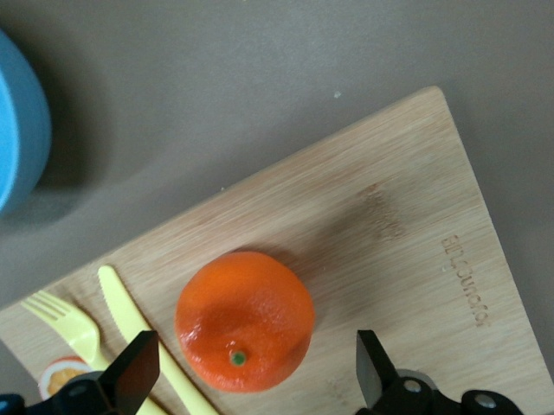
### Need the farther of the orange at 244,320 and the wooden cutting board at 389,224 from the camera.
wooden cutting board

### Teleop here, how wide is the orange at 244,320 so I can set the jaws? (in centimeters)
7.2

